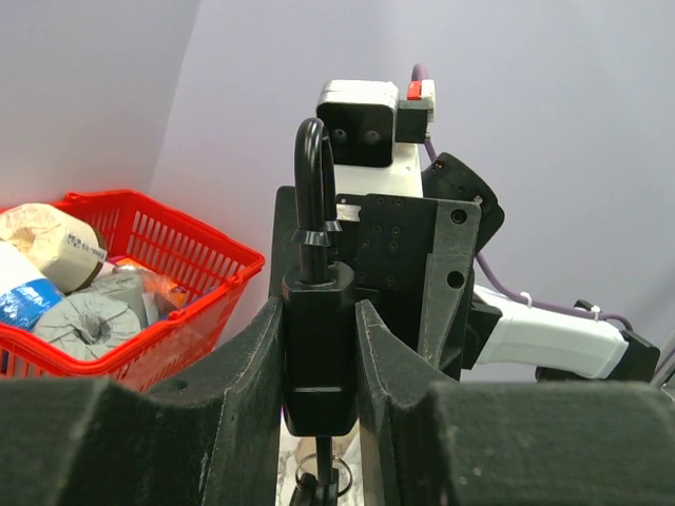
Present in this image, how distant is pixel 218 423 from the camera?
0.218 ft

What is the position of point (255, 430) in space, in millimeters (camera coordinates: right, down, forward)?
(-19, 39, 92)

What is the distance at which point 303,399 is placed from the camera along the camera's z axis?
0.13m

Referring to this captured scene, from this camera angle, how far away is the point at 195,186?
2.763 feet

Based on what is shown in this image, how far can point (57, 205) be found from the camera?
65.5 cm

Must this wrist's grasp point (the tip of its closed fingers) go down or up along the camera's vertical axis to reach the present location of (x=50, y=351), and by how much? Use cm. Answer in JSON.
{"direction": "down", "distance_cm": 6.9}

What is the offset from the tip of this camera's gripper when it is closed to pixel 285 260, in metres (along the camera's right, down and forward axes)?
(-0.021, -0.017, 0.054)

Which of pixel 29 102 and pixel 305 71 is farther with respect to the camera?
pixel 305 71

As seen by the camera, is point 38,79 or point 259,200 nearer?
point 38,79

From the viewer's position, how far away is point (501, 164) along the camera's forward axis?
71.3 centimetres

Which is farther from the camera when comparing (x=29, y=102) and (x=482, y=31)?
(x=482, y=31)

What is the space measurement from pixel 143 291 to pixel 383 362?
64.8cm

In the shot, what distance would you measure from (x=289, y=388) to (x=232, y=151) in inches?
29.35

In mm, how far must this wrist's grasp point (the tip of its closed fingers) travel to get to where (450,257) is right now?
80

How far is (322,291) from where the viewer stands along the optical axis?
0.416ft

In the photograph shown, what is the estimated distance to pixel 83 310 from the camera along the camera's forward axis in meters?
0.46

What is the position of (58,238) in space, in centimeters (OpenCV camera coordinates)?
(-37.8, -2.6, 54.8)

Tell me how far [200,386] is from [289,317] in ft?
0.18

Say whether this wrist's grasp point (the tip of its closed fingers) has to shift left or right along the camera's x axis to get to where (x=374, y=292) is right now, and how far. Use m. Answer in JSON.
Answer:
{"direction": "right", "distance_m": 0.025}

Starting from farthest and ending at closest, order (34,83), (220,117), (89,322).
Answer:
(220,117)
(34,83)
(89,322)

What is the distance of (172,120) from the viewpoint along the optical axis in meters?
0.82

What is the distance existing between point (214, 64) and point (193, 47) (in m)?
0.05

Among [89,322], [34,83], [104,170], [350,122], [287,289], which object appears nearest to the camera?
[287,289]

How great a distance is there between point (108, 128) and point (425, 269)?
2.301 ft

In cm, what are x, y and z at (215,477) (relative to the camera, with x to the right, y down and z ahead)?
(-2.0, 3.5, 6.5)

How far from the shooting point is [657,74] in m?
0.64

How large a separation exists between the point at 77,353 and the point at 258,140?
0.50m
